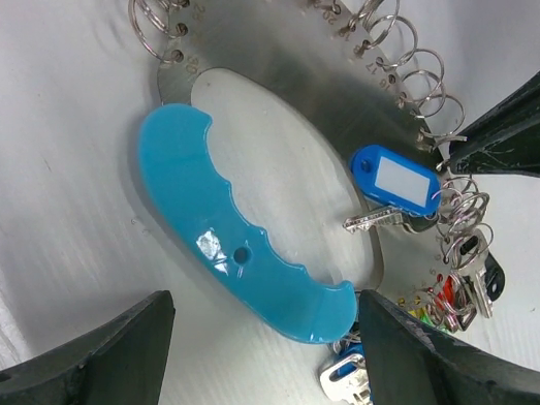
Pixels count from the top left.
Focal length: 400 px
In the camera's view, which direction should the gripper travel to get farther from the silver key @ (385,216), left or right?
=> left
If the gripper and the silver key @ (385,216) were listed in the camera's left-to-right order, would the silver key @ (385,216) come first?
=> no
Hooking the blue tag @ (390,180) and towing it leftward across the picture would take it which way, away from the centre or toward the centre?
=> toward the centre
